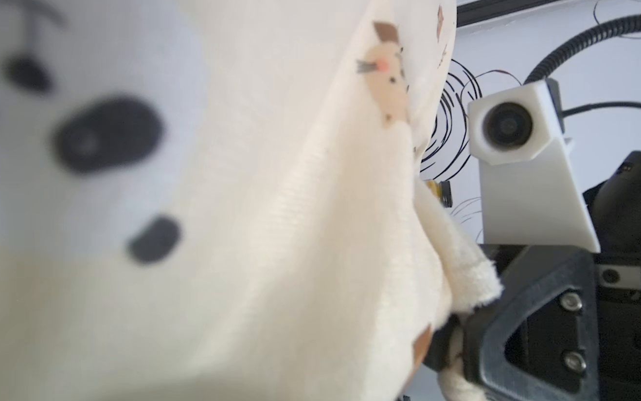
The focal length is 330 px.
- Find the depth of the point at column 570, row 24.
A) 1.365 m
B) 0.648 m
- B
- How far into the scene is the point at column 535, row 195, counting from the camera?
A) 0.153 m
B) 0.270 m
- A
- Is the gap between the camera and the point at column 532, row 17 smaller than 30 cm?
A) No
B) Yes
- A
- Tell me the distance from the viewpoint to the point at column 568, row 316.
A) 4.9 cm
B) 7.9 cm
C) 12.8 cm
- C
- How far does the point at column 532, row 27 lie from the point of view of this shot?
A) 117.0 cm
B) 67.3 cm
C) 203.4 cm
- B
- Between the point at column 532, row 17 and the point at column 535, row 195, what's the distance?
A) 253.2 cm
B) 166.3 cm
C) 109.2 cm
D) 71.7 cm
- D
